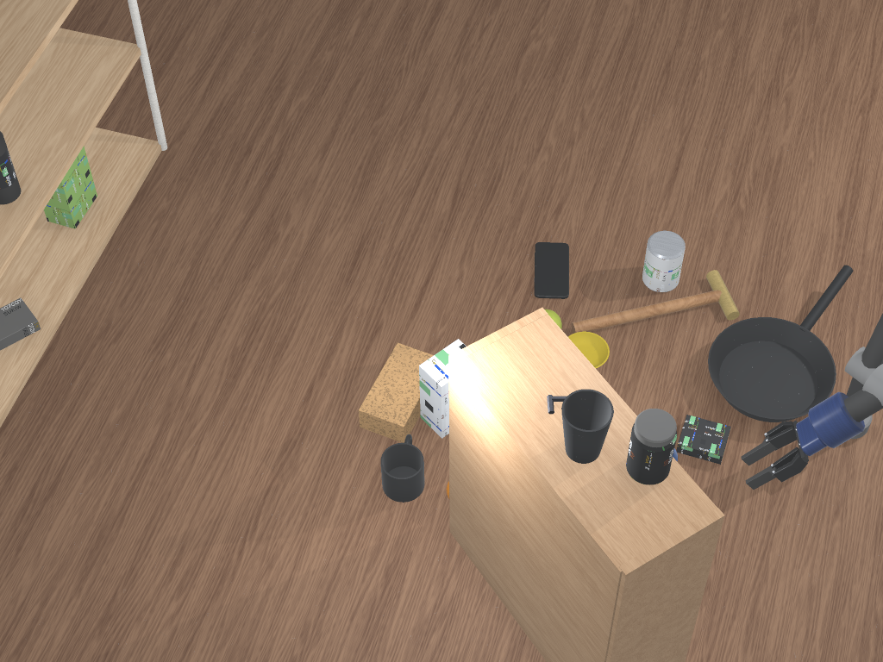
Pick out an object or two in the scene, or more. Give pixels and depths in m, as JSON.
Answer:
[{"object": "box", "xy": [395, 395], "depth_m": 2.833}, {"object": "hammer", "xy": [666, 308], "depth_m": 2.999}]

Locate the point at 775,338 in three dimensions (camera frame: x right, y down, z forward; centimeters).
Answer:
(64.9, 1.4, 296.6)

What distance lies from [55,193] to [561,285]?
1.033 m

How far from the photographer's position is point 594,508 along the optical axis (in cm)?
215.2

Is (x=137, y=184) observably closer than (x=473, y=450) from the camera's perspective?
No

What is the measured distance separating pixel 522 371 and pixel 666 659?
1.795 ft

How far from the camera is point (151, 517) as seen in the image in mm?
2742

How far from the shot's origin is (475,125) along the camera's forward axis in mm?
3344

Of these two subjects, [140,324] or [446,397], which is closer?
[446,397]

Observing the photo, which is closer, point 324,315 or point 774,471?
point 774,471

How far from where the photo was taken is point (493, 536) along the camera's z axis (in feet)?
8.239

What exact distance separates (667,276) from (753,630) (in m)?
0.746

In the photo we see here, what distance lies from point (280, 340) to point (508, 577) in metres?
0.728

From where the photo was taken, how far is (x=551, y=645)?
2501 millimetres

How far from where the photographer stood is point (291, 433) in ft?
9.355

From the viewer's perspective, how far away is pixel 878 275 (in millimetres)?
3076

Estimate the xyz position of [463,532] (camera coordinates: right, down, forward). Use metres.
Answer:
(0.038, 0.349, 2.649)

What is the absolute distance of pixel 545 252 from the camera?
3.107 m
